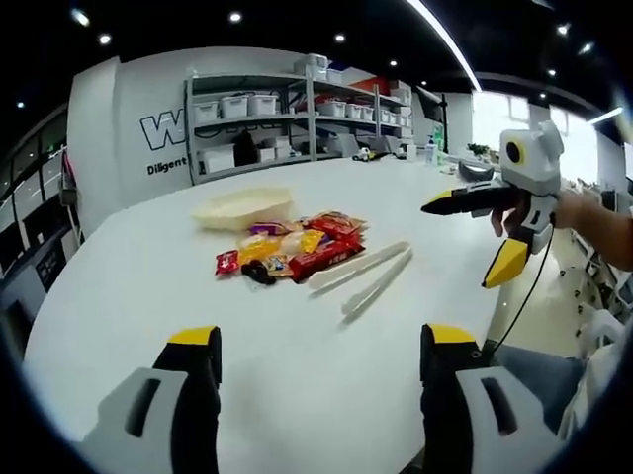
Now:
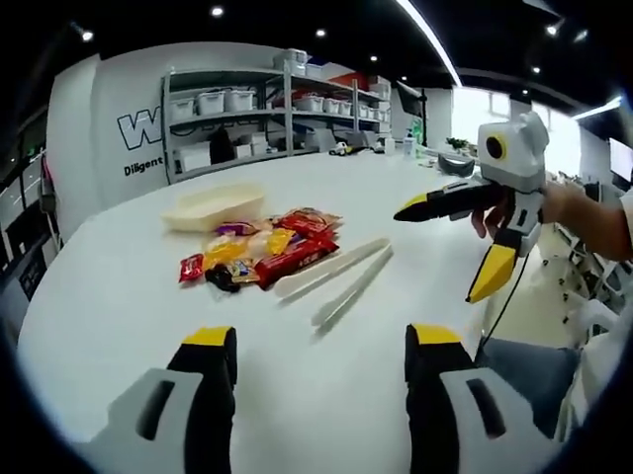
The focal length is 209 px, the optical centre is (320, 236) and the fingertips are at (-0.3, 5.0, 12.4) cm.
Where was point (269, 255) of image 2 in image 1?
[302, 253]
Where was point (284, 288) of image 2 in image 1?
[316, 282]
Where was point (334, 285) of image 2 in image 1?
[361, 281]
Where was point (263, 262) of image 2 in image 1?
[296, 259]
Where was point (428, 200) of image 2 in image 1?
[453, 196]
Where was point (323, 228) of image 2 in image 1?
[350, 231]
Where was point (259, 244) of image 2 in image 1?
[292, 243]
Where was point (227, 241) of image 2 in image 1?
[262, 239]
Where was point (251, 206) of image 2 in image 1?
[280, 208]
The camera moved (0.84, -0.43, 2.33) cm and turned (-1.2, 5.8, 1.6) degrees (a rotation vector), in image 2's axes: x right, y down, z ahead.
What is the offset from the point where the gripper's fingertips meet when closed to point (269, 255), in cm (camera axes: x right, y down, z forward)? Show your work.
Match in image 1: (302, 253)
Lens distortion: too large to triangulate
Estimated depth ≈ 21.5 cm
Right of the camera ≈ -5.4 cm
Down from the camera ≈ 2.0 cm
From the fingertips = (right, down, depth) - fingertips = (-5.4, 2.0, 21.5) - (-0.3, 5.0, 12.4) = (-5.1, -3.0, 9.1) cm
Between the fingers? no
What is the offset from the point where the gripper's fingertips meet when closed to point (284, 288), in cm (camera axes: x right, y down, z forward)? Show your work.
Match in image 1: (316, 282)
Lens distortion: too large to triangulate
Estimated depth ≈ 17.4 cm
Right of the camera ≈ -3.1 cm
Down from the camera ≈ 4.5 cm
From the fingertips = (right, down, depth) - fingertips = (-3.1, 4.5, 17.4) - (-0.3, 5.0, 12.4) = (-2.8, -0.5, 5.0) cm
Between the fingers? no
